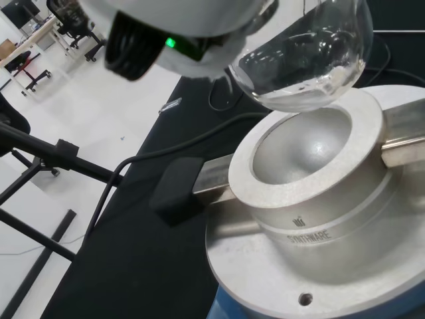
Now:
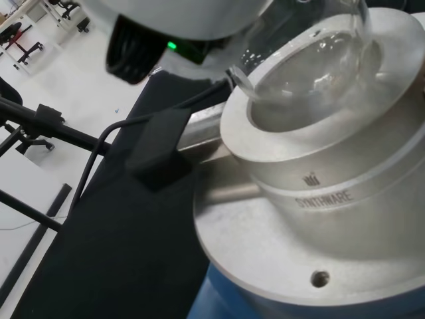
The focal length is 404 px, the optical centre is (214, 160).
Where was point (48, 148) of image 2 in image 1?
[53, 174]
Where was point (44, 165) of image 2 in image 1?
[50, 190]
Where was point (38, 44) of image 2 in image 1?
[46, 72]
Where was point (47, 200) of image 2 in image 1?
[52, 225]
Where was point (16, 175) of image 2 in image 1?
[22, 200]
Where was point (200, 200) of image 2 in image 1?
[211, 234]
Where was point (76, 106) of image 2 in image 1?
[82, 133]
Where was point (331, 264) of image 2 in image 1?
[314, 287]
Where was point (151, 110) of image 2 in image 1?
[161, 145]
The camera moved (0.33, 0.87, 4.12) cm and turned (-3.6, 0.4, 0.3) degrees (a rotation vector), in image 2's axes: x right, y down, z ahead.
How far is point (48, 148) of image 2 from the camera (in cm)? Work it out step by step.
Match in image 1: (53, 174)
Lens distortion: small
Without the rotation = (53, 174) rotated by (3.6, -0.4, -0.3) degrees = (50, 149)
Parallax in x = 50 − 48 = 2 px, too small to triangulate
Estimated depth ≈ 332.5 cm
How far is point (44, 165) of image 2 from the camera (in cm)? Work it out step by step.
Match in image 1: (50, 190)
Lens distortion: small
Without the rotation = (50, 190) rotated by (3.6, -0.4, -0.3) degrees = (47, 165)
Parallax in x = 47 − 44 = 3 px, too small to triangulate
Estimated depth ≈ 317.6 cm
